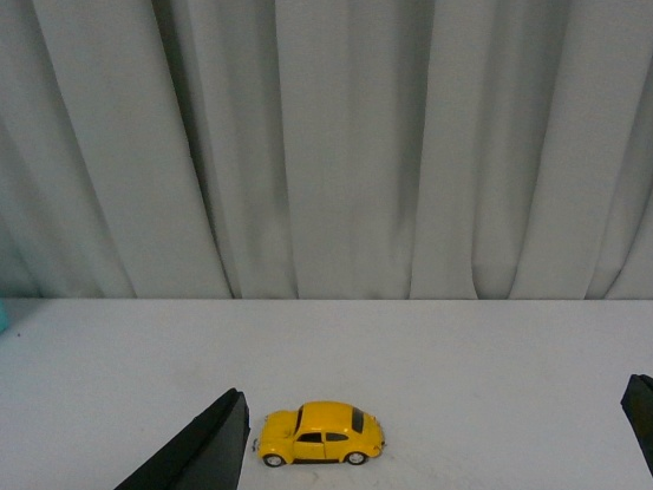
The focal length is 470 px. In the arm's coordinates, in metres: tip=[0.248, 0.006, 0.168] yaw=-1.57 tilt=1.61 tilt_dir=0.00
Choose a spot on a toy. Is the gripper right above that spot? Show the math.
Toy: pixel (321, 433)
Going straight down, the gripper lands: below the image
Error right in the image ≈ -0.059 m
Error up in the image ≈ 0.210 m
Image right, in the arm's axes = (cos(yaw), sin(yaw)) = (cos(-1.57), sin(-1.57)) = (0.001, -1.000)
Image up, in the arm's axes = (-sin(yaw), cos(yaw)) = (1.000, 0.001)
Move = error right · image right + error up · image up = -0.059 · (0.001, -1.000) + 0.210 · (1.000, 0.001) = (0.210, 0.059) m
Goal = tip + move = (0.248, 0.006) + (0.210, 0.059) = (0.458, 0.065) m
Distance to move = √(0.210² + 0.059²) = 0.218 m
Lined up (within 0.02 m)? 0.218 ≥ 0.02, so no
